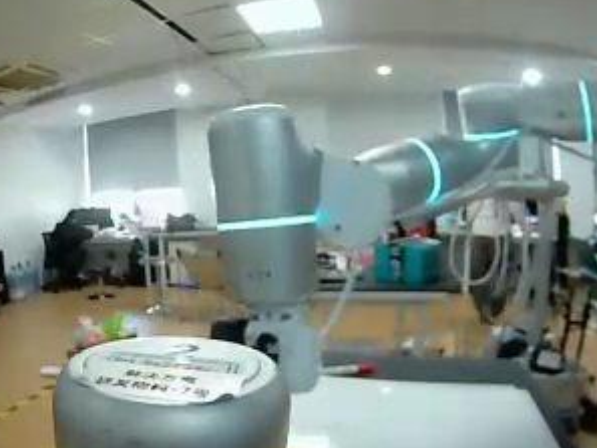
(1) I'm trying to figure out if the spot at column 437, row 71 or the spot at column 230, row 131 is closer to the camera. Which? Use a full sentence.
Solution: Between the spot at column 437, row 71 and the spot at column 230, row 131, the lens is nearest to the spot at column 230, row 131.
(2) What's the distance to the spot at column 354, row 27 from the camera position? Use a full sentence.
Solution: The range from the camera to the spot at column 354, row 27 is 3.59 meters.
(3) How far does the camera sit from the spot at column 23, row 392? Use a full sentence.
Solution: Measured from the camera, the spot at column 23, row 392 is 2.07 meters away.
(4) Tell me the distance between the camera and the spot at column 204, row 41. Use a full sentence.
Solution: The spot at column 204, row 41 has a depth from the camera of 3.64 meters.
